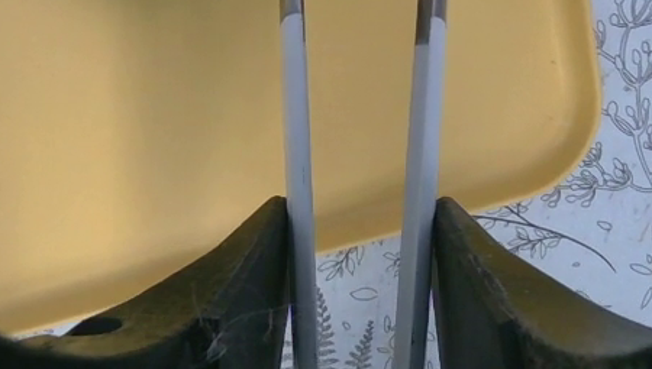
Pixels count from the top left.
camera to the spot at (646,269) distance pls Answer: It's roughly 25.6 cm from the lens.
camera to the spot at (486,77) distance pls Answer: It's roughly 22.3 cm from the lens.
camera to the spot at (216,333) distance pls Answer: It's roughly 7.6 cm from the lens.
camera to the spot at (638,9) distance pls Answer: It's roughly 22.0 cm from the lens.
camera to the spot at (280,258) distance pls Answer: It's roughly 12.2 cm from the lens.
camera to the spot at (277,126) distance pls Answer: It's roughly 22.4 cm from the lens.
